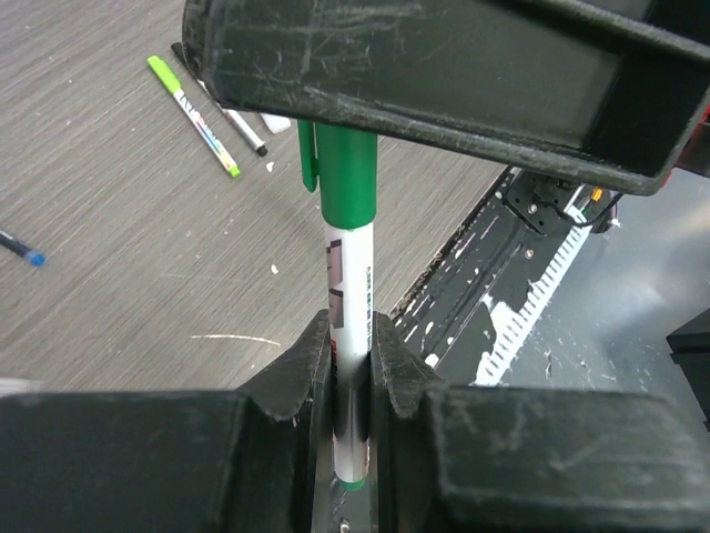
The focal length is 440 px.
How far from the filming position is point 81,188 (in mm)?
383

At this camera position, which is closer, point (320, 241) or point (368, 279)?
point (368, 279)

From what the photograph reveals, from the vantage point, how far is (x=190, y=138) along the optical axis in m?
0.421

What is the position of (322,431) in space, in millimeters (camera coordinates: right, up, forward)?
(-7, -35, 93)

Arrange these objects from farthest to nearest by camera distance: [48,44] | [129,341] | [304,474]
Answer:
[48,44] > [129,341] > [304,474]

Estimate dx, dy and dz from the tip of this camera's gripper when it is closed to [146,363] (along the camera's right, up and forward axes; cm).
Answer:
(-17.6, -6.4, 22.0)

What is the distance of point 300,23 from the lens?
54mm

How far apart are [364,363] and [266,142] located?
1.246 feet

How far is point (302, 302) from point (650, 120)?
0.364m

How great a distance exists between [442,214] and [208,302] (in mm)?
265

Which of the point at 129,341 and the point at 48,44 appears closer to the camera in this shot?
the point at 129,341

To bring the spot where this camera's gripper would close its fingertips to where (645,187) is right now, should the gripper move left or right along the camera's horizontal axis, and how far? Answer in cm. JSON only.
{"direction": "right", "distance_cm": 5.5}

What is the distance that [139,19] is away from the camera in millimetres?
431

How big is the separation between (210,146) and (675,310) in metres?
0.601

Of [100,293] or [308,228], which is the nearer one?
[100,293]

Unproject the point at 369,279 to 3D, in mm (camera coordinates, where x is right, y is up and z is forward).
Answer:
(3, -2, 99)

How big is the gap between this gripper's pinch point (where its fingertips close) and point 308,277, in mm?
282

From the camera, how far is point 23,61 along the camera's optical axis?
0.391m

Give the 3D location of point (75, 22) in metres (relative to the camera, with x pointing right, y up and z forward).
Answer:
(-0.267, 0.235, 0.411)

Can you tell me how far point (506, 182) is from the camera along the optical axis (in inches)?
20.61

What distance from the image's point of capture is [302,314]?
418 mm

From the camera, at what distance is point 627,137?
79 mm

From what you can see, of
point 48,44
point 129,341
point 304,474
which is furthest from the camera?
point 48,44

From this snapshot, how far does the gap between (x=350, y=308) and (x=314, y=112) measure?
0.051 meters

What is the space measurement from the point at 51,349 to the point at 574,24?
41.3 centimetres

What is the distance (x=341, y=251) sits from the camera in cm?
9.4

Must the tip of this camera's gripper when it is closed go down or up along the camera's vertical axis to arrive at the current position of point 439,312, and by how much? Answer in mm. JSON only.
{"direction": "down", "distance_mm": 30}
